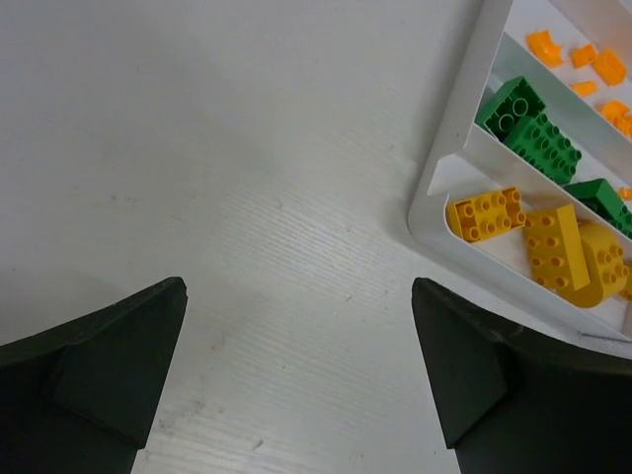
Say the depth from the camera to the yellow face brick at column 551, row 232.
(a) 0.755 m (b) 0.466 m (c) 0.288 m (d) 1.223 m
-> (c)
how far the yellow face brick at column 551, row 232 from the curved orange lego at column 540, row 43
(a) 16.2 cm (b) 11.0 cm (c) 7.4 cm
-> (a)
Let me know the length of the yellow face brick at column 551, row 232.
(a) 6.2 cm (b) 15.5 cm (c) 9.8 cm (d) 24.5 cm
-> (a)
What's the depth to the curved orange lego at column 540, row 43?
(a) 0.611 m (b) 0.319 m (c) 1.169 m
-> (b)
